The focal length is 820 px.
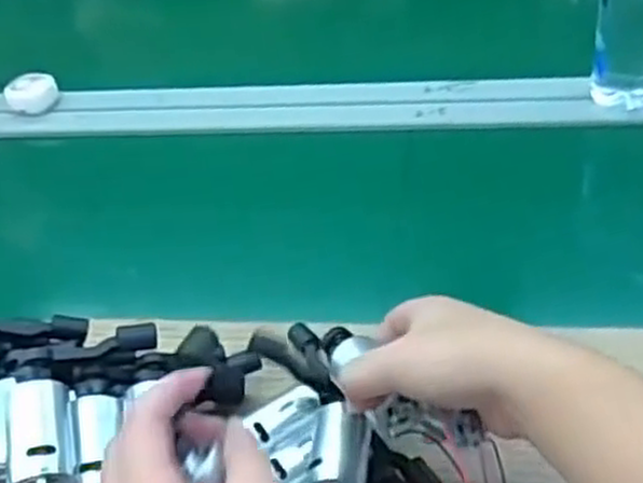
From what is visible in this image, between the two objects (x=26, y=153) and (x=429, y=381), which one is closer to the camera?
(x=429, y=381)

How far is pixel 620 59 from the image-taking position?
80.1 centimetres

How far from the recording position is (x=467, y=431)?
1.496 feet

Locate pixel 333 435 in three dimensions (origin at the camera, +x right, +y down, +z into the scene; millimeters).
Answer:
(8, 115, 487)

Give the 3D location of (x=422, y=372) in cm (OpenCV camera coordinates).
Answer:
(5.1, 6.6, 41.3)

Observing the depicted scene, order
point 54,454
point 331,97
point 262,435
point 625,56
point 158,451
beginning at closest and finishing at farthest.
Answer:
point 158,451 < point 54,454 < point 262,435 < point 625,56 < point 331,97

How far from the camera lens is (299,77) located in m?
1.695

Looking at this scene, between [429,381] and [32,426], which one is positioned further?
[32,426]

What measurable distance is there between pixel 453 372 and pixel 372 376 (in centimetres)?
4.3

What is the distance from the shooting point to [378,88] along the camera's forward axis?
3.045 ft

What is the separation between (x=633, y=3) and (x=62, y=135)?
63.8 centimetres

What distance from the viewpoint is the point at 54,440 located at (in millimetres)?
466

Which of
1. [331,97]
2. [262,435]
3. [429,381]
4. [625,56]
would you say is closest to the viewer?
[429,381]

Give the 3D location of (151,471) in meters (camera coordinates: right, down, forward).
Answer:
(-0.071, 0.097, 0.350)

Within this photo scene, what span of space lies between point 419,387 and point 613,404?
102 millimetres

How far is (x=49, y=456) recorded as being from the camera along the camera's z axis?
0.460 m

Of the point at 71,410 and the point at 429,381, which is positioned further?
the point at 71,410

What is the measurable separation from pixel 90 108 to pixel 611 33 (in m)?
0.578

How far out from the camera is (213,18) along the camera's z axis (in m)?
1.681

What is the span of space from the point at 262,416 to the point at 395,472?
0.095 metres

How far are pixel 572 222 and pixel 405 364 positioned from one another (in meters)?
0.629

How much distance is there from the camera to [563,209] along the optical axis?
38.32 inches

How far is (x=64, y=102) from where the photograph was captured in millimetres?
968
